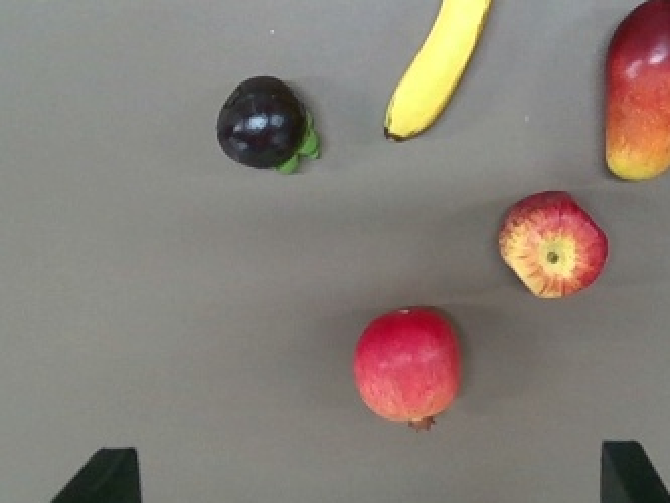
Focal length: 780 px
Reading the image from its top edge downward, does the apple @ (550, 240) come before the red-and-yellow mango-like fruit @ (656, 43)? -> No.
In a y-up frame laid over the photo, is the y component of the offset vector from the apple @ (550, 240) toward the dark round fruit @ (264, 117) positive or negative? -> Positive.
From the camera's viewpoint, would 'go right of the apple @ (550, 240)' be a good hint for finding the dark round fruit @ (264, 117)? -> No.
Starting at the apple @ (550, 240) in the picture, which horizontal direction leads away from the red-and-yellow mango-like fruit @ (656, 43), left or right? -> Left.
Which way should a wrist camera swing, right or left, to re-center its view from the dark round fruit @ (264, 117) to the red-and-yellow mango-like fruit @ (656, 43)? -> Right.
